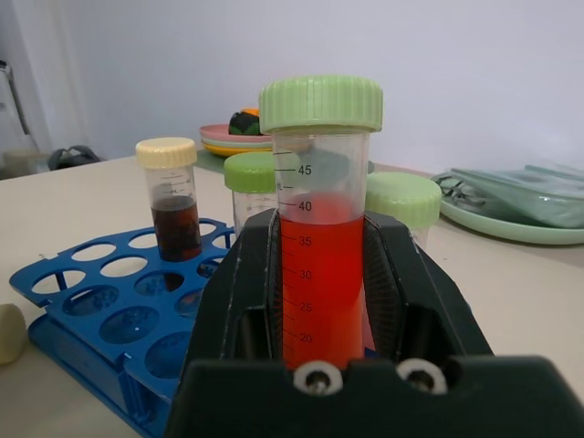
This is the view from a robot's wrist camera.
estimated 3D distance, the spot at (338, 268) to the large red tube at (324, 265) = 0.4 centimetres
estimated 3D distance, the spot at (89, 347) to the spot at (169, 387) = 5.2 centimetres
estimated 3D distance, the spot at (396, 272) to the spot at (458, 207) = 37.4 centimetres
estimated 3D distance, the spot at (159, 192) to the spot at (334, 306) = 14.5 centimetres
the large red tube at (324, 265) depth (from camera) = 9.5 centimetres
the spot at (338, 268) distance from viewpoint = 9.7 centimetres
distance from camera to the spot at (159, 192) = 20.8 centimetres
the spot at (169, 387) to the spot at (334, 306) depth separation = 3.7 centimetres
